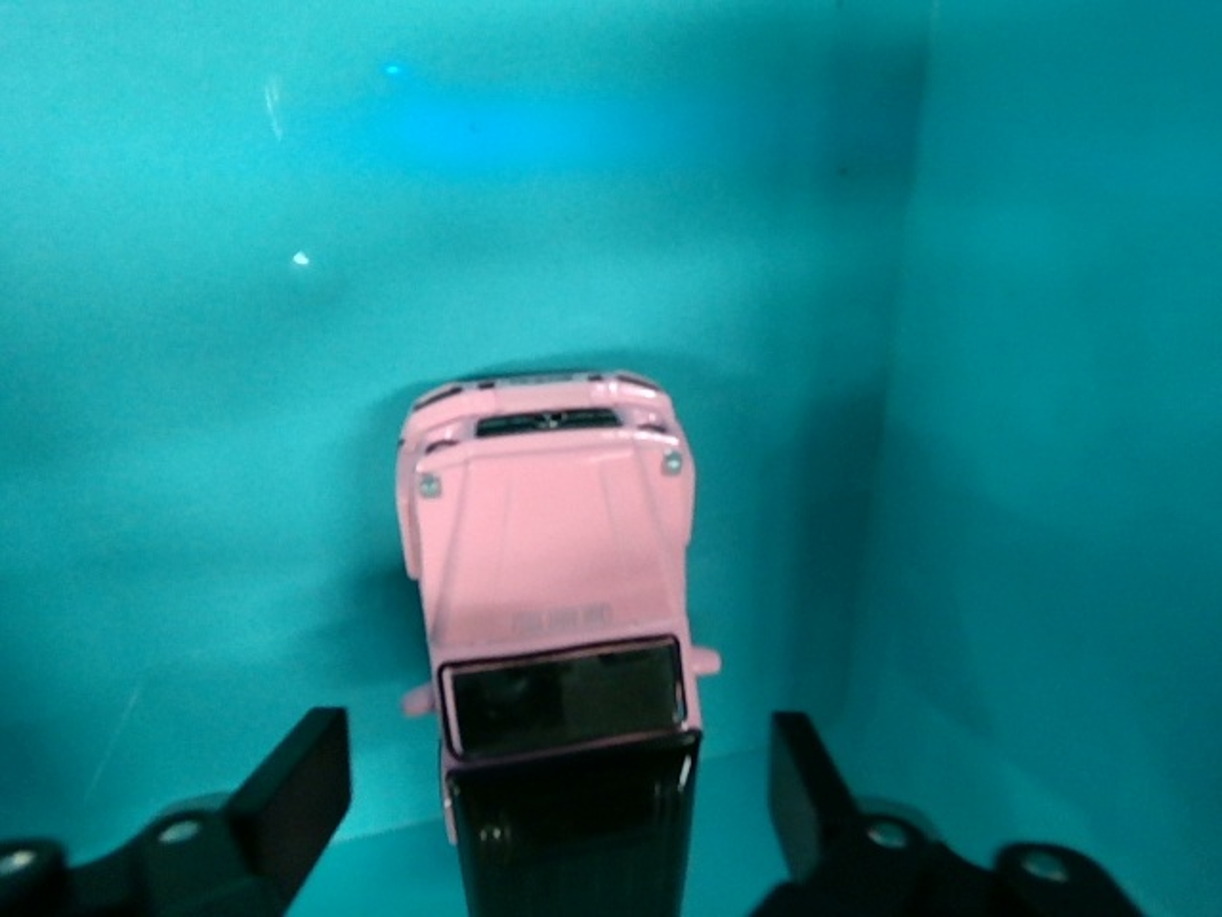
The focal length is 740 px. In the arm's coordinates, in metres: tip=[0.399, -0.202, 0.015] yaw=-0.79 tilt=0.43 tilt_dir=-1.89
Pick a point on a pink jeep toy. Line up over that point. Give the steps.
Pink jeep toy: at (548, 486)
Going straight down, the gripper lands at: (566, 730)
Error right in the image ≈ -0.001 m
Error up in the image ≈ 0.063 m
Image right, in the arm's axes = (cos(yaw), sin(yaw)) = (cos(-0.79), sin(-0.79)) = (0.704, -0.710)
Image up, in the arm's axes = (-sin(yaw), cos(yaw)) = (0.710, 0.704)
Move = error right * image right + error up * image up = -0.001 * (0.704, -0.710) + 0.063 * (0.710, 0.704) = (0.044, 0.045) m
New position = tip + move = (0.399, -0.202) + (0.044, 0.045) = (0.443, -0.157) m
Length of the move = sqrt(0.044^2 + 0.045^2) = 0.063 m
Lined up already (within 0.02 m)? 0.063 >= 0.02, so no
